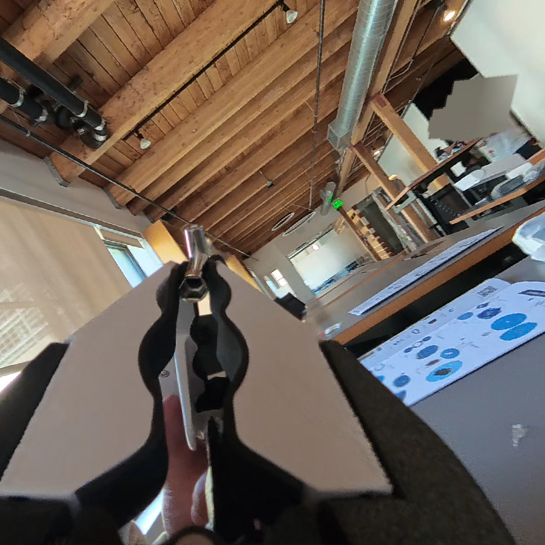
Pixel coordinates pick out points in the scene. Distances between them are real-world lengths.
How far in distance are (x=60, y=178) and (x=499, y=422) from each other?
427.5 cm

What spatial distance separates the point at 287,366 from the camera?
0.088m

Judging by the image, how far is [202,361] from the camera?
0.232 meters

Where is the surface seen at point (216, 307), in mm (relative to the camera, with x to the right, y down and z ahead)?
(-19, 12, 125)

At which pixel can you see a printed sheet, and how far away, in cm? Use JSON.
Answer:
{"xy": [482, 339], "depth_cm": 49.3}

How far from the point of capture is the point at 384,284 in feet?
5.532

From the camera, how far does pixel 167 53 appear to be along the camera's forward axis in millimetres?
3696

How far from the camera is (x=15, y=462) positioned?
0.057 meters

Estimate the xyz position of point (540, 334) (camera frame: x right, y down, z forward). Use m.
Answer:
(0.246, 0.065, 0.429)

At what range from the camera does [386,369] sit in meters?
0.583

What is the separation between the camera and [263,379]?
83 mm

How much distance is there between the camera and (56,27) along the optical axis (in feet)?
8.094
